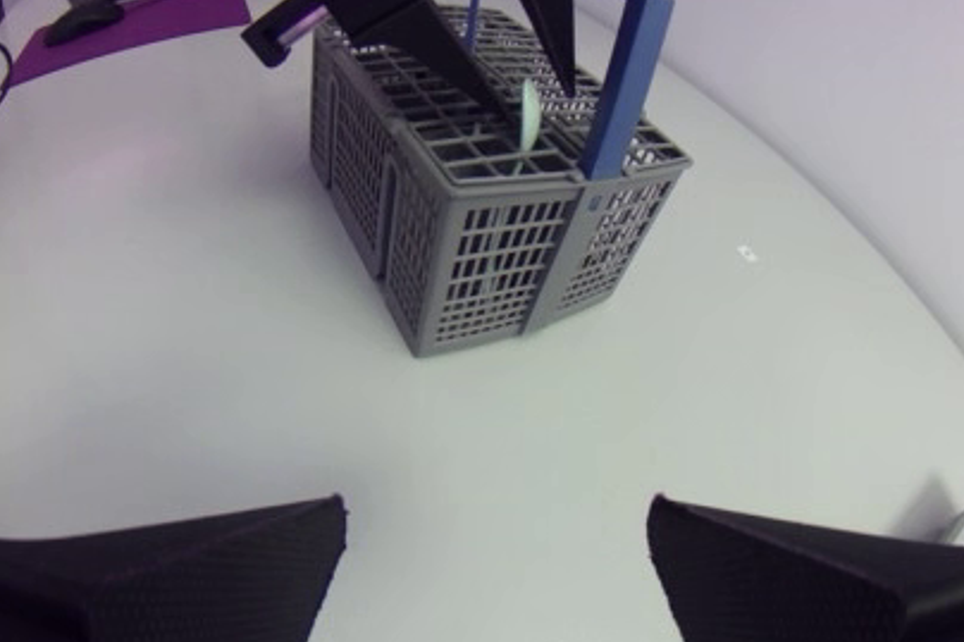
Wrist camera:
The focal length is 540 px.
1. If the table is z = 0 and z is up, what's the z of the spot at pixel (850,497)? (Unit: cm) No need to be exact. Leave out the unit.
0
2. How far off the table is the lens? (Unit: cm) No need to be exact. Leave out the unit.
24
